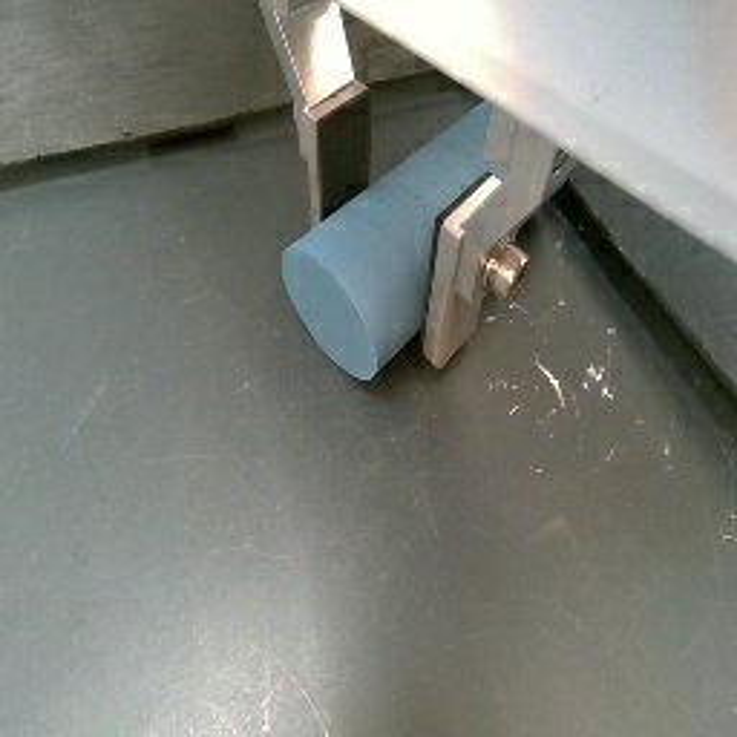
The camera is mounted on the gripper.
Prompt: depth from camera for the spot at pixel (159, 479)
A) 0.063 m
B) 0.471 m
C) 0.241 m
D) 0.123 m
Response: D)

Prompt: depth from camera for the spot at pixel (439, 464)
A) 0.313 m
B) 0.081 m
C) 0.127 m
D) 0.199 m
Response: C)

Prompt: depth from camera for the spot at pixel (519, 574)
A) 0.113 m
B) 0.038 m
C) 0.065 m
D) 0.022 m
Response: A)

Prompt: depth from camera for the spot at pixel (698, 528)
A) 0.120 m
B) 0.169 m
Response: A)

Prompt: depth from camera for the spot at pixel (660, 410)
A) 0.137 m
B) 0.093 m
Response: A)

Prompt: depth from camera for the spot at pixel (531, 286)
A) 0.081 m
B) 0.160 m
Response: B)

